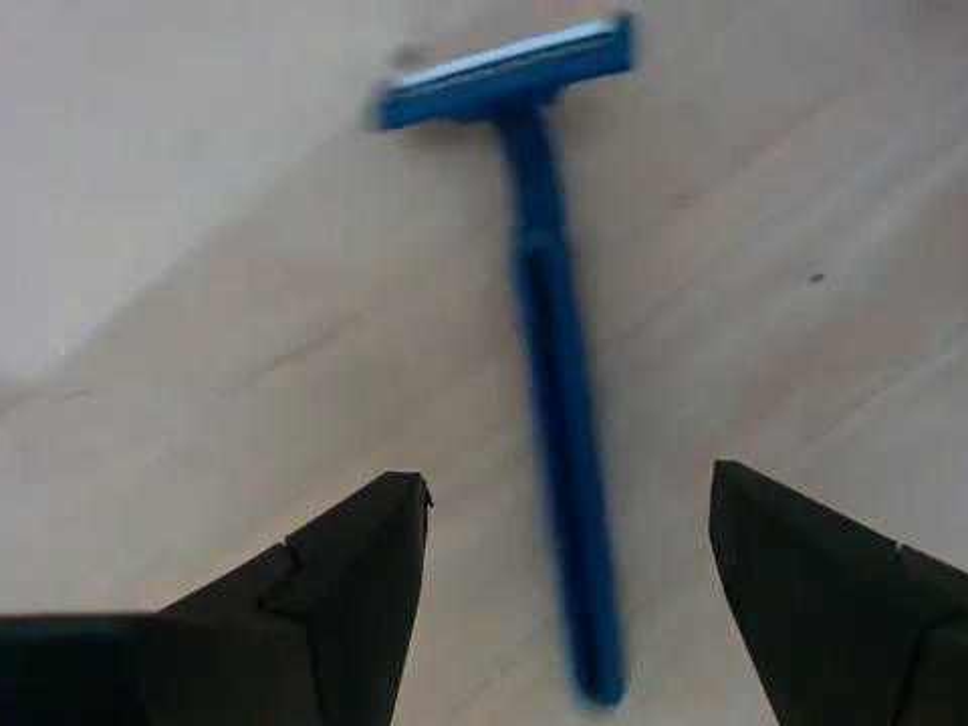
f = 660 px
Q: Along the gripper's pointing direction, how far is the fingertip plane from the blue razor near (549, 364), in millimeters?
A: 12
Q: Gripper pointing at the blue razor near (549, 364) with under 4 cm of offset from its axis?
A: Yes.
